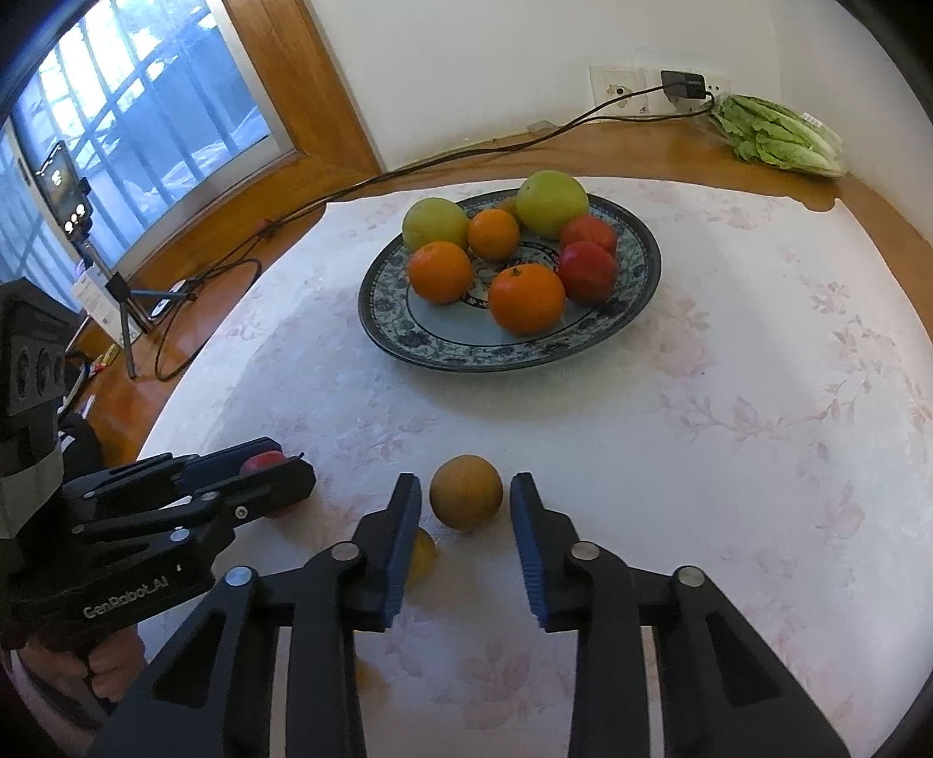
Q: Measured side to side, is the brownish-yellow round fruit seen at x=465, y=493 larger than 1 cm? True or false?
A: True.
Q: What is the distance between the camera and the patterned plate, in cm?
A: 18.0
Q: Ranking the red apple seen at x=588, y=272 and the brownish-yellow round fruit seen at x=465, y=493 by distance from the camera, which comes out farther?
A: red apple
